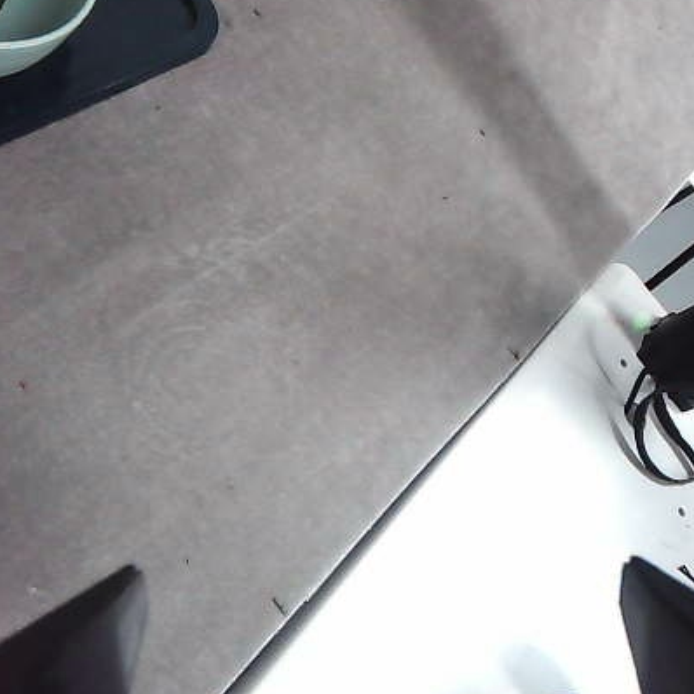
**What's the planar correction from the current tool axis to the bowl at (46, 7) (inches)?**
left 6.1, up 4.3

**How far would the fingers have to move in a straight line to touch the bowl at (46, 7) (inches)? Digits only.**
13.7

